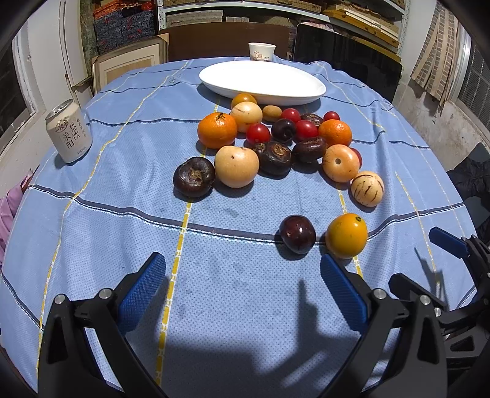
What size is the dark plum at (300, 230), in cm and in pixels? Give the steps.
Physical size ≈ 2.7 cm
Endpoints: (286, 246), (310, 221)
Size in pixels = sqrt((310 - 286)^2 + (246 - 221)^2) = 35 px
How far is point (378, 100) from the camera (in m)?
0.343
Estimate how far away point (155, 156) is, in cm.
20.6
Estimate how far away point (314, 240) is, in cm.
13.7
